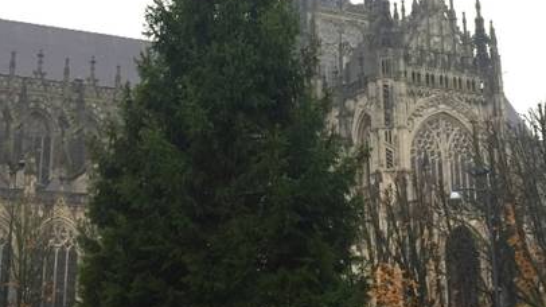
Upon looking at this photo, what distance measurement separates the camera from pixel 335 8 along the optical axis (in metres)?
69.8

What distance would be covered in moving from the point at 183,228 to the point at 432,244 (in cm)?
2307

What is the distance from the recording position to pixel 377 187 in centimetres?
4431

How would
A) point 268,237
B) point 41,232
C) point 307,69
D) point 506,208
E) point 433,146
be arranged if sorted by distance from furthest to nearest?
point 433,146, point 41,232, point 506,208, point 307,69, point 268,237

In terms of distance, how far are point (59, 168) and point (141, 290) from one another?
39253mm

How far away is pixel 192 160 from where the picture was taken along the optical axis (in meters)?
15.0

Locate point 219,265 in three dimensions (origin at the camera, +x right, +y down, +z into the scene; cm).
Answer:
(-94, 198, 1375)

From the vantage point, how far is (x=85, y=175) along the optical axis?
5024 centimetres

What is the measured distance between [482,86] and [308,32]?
52.2ft

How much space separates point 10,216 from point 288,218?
107 feet

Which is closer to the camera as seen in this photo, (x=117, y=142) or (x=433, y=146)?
(x=117, y=142)

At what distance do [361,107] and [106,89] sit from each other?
19.9 m

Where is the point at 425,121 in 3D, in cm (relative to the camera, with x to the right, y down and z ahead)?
(1045, -216, 5425)

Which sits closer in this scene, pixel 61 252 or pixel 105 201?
pixel 105 201

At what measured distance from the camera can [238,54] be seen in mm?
15424

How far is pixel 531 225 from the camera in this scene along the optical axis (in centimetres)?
3144

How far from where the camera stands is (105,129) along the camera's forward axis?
16.7 meters

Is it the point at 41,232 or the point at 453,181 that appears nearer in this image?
the point at 41,232

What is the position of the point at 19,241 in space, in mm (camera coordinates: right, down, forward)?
(-12580, 4373, 38231)

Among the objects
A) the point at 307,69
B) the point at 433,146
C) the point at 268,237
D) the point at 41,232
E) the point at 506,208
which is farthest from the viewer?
the point at 433,146

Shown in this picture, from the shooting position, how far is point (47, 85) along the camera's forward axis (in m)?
58.6

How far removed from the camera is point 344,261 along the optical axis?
49.9 feet

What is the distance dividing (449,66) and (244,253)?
148 ft
